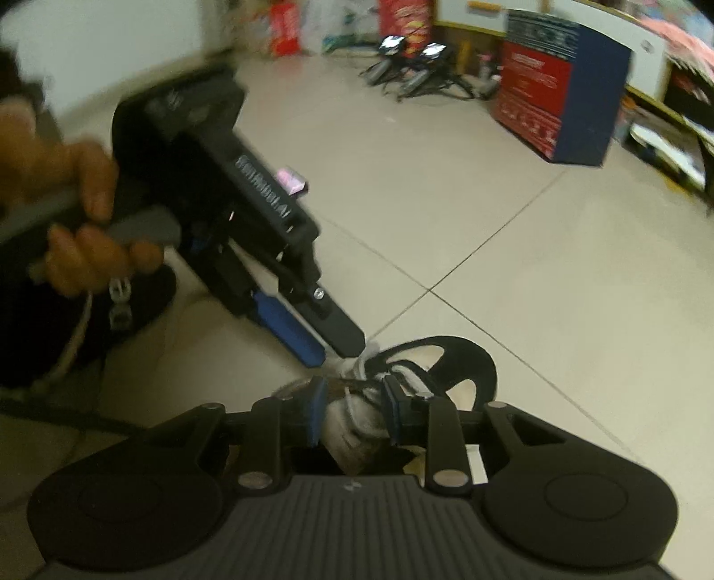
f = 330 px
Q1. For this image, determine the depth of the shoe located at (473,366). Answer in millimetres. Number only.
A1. 239

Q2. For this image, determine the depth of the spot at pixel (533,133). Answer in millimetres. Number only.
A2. 538

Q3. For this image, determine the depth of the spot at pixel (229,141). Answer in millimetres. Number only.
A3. 132

